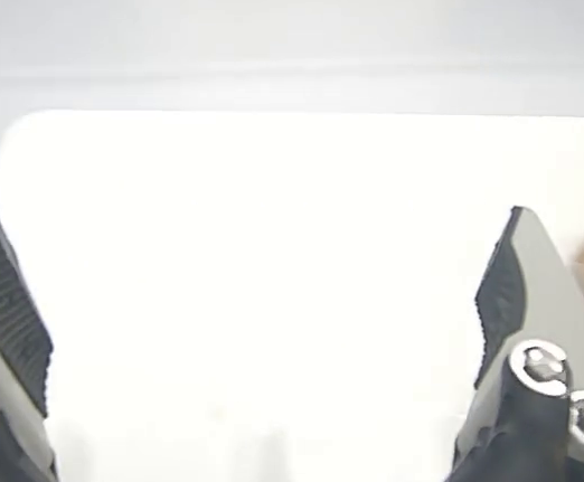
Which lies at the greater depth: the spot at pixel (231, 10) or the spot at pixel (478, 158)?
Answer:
the spot at pixel (231, 10)
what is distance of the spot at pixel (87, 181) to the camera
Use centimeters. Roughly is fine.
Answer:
roughly 41 cm
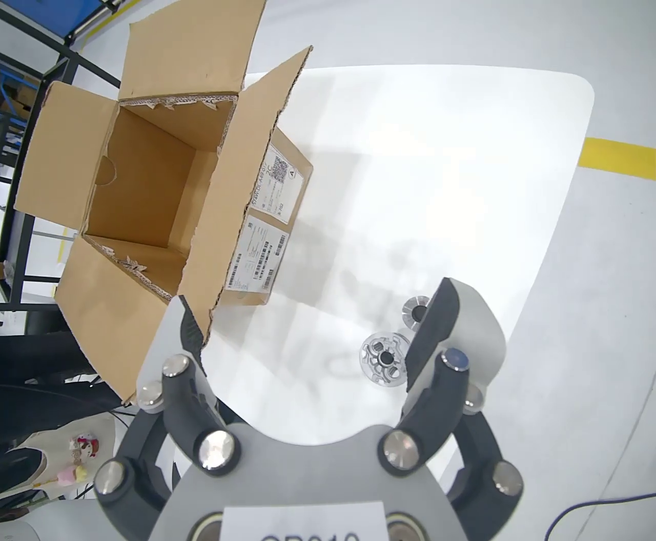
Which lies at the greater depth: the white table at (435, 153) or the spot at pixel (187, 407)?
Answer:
the white table at (435, 153)
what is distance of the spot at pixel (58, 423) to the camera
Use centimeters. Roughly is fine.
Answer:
roughly 76 cm
